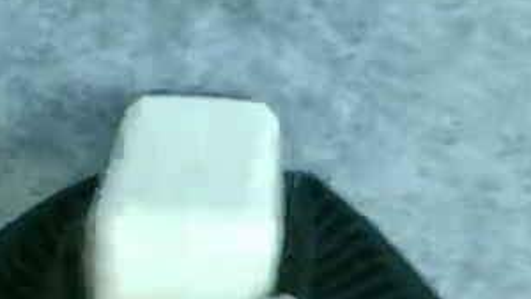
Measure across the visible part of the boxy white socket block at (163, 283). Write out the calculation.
Actual size ≈ 2.5 cm
Edges: (91, 283), (271, 283)
Size in pixels = 271 - 91 = 180 px
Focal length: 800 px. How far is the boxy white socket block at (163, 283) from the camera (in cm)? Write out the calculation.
Depth = focal length · actual size / size in pixels = 800 · 2.5 / 180 = 11.1 cm
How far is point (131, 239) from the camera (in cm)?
11.0
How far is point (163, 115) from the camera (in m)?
0.127
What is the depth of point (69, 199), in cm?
11.8
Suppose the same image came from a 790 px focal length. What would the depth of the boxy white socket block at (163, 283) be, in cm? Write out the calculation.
Depth = focal length · actual size / size in pixels = 790 · 2.5 / 180 = 11.0 cm
